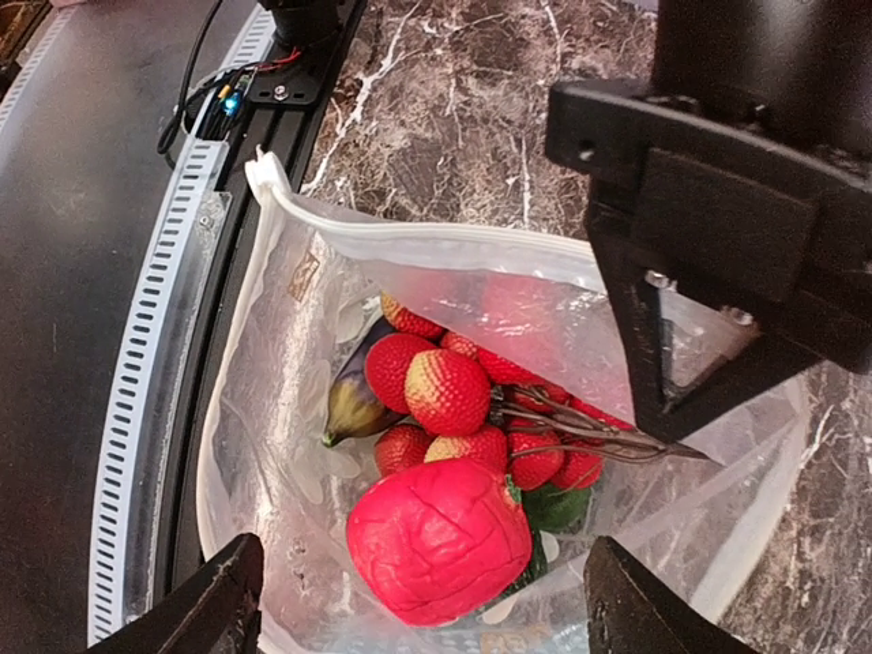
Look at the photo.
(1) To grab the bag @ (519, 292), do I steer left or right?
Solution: right
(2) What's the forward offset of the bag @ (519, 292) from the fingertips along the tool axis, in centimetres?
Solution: 5.9 centimetres
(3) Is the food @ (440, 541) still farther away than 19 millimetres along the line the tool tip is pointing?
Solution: yes
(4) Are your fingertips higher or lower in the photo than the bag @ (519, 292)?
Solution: lower
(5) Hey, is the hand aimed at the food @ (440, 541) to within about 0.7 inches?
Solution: no
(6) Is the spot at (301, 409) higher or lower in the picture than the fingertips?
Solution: higher
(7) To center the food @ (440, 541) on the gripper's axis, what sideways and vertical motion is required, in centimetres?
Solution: 0.5 centimetres to the right, then 4.2 centimetres down
